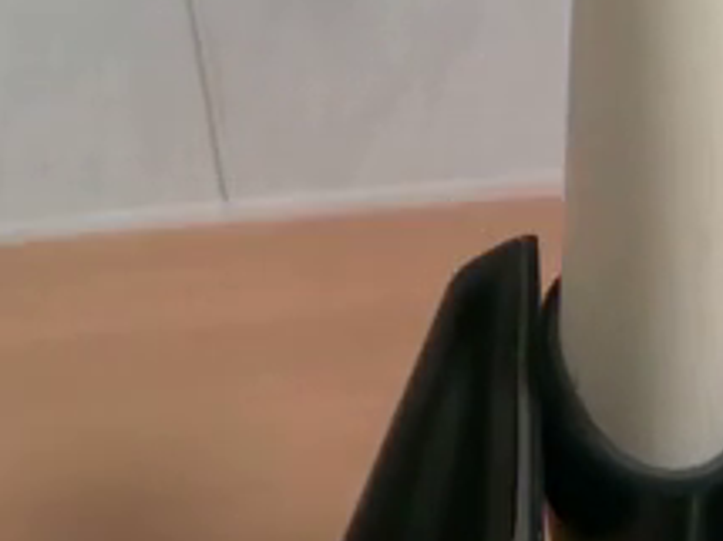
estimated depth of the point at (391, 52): 0.64 metres
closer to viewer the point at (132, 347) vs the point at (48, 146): the point at (132, 347)
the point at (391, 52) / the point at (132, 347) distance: 0.22 metres
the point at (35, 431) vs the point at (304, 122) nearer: the point at (35, 431)
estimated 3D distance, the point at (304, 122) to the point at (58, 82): 0.13 metres
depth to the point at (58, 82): 0.64 metres
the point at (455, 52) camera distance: 0.64 metres
